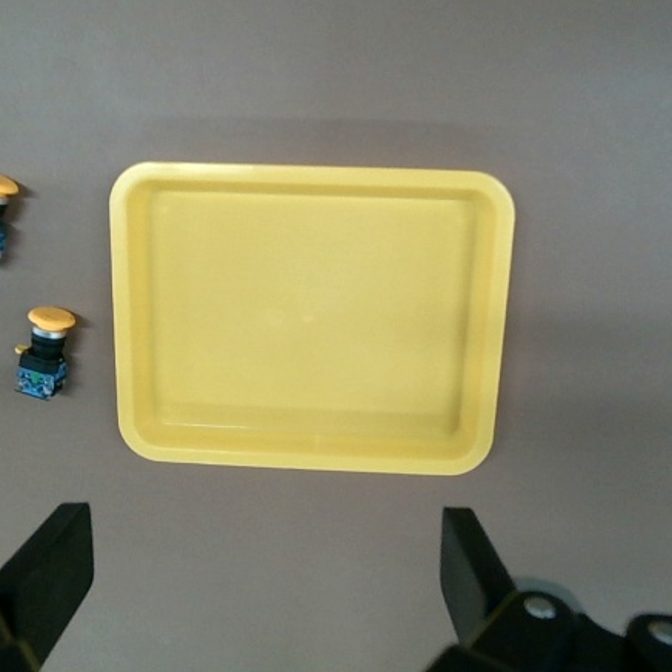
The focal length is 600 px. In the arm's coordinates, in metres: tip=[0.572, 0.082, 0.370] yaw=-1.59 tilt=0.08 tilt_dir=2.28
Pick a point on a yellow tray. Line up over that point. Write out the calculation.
Yellow tray: at (311, 311)
Going straight down, the gripper lands at: (322, 301)
Offset right in the image: about -0.009 m
Offset up in the image: about -0.008 m
Image right, in the arm's axes = (cos(yaw), sin(yaw)) = (cos(-1.59), sin(-1.59)) = (-0.019, -1.000)
Image up, in the arm's axes = (-sin(yaw), cos(yaw)) = (1.000, -0.019)
Move = offset right * image right + offset up * image up = -0.009 * (-0.019, -1.000) + (-0.008) * (1.000, -0.019) = (-0.008, 0.009) m
New position = tip + move = (0.572, 0.082) + (-0.008, 0.009) = (0.564, 0.091) m
Length of the move = sqrt((-0.008)^2 + 0.009^2) = 0.012 m
Lined up before the move (within 0.02 m)? 0.012 < 0.02, so yes
